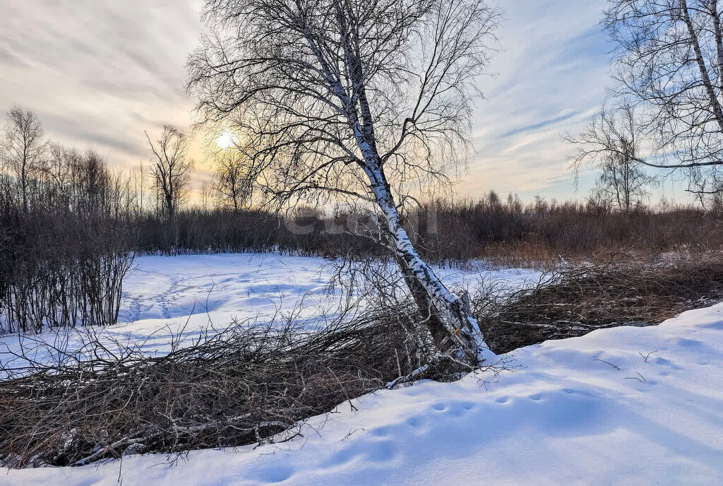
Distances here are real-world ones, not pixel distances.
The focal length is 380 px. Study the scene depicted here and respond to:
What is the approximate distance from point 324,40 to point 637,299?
241 inches

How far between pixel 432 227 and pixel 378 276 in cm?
967

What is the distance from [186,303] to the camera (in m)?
9.29

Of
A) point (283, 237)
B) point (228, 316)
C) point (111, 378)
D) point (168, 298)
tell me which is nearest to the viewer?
point (111, 378)

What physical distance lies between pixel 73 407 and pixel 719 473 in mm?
4758

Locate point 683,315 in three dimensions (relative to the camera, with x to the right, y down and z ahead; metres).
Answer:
(3.99, 0.90, 4.72)

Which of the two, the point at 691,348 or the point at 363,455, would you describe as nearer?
the point at 363,455

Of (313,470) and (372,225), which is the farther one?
(372,225)

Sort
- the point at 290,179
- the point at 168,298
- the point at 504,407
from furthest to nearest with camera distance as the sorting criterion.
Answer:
the point at 168,298, the point at 290,179, the point at 504,407

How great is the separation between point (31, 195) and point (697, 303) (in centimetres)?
1229

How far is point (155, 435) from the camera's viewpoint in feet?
9.40

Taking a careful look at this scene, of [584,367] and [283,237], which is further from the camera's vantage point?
[283,237]

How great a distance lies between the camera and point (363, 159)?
214 inches

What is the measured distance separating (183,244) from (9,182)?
15.8m

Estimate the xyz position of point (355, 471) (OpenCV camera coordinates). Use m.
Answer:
(-0.03, 1.29, 2.16)

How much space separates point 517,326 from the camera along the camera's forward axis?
17.8 feet

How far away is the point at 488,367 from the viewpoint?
11.5 ft

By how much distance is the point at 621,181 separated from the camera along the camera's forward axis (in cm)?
2994

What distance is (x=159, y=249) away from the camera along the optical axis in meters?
22.7

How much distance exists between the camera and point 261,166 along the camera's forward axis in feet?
18.1

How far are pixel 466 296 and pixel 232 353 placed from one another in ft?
9.05

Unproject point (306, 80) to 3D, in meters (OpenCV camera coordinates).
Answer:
(-0.77, -2.29, 5.40)

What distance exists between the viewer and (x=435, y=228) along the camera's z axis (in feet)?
45.9
